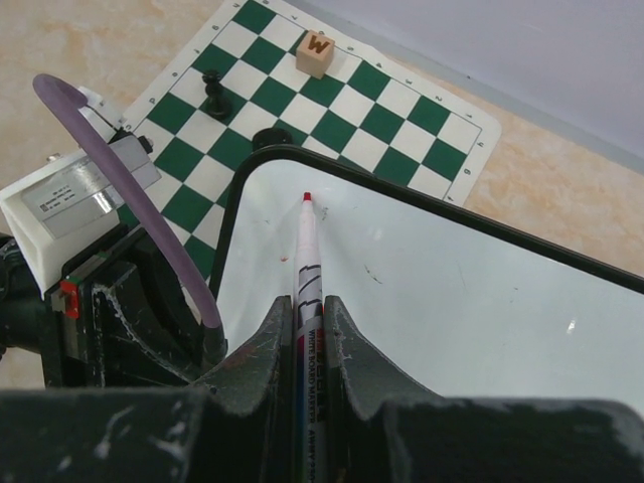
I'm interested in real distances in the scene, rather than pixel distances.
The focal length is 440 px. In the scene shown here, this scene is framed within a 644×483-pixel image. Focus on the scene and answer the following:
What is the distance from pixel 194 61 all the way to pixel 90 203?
1.095 feet

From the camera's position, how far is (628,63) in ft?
1.290

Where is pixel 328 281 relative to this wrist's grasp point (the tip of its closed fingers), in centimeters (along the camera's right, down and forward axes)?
(0.6, -0.3, 5.1)

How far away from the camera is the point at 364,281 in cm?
19.6

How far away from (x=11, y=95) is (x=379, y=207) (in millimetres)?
436

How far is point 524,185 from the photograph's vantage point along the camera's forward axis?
0.445m

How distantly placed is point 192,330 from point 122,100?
29.9cm

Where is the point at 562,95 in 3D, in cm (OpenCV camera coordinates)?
(25.6, -15.5, 45.8)

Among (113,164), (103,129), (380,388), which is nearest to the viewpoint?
(380,388)

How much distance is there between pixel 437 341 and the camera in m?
0.200

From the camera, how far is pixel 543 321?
184 mm

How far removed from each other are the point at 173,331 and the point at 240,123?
260mm

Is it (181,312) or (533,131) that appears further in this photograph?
(533,131)

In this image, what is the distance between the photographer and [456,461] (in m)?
0.031

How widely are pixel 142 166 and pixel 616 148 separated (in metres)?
0.501

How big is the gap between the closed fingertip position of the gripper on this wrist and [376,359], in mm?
62

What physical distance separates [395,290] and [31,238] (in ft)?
0.508

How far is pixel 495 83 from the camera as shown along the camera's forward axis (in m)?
0.482

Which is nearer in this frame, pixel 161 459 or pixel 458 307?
pixel 161 459

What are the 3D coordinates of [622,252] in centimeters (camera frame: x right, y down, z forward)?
(30.3, 1.1, 43.2)

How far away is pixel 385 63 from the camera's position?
47.5 centimetres

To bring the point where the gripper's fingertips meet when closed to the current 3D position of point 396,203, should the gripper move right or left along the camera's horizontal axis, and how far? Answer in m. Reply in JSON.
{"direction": "right", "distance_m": 0.034}

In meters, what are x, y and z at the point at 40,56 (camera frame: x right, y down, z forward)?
(-0.290, -0.190, 0.445)

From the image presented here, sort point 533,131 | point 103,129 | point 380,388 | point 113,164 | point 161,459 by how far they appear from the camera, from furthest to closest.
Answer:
1. point 533,131
2. point 103,129
3. point 113,164
4. point 380,388
5. point 161,459

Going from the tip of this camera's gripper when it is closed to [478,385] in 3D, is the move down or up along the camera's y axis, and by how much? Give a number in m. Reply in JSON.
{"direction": "down", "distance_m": 0.047}

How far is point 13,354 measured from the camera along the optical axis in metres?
0.361

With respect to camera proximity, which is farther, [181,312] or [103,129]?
[181,312]
